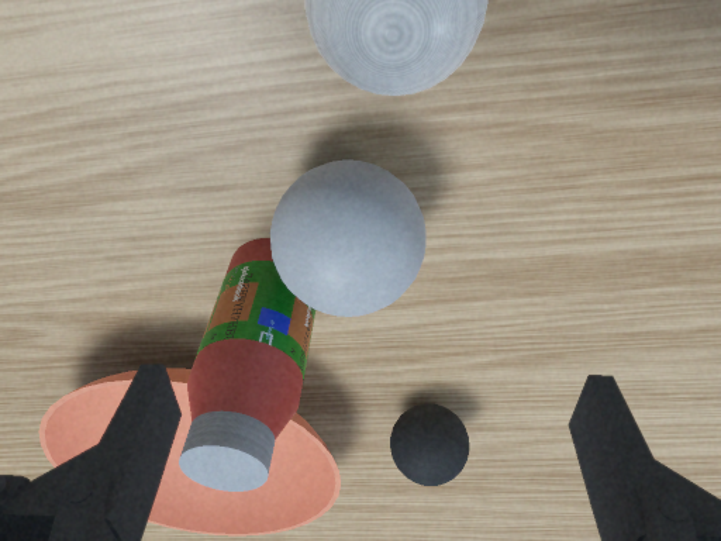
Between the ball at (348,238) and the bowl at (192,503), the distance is 0.279 m.
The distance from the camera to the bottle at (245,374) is 0.200 m.
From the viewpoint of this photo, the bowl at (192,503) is 0.382 m away.
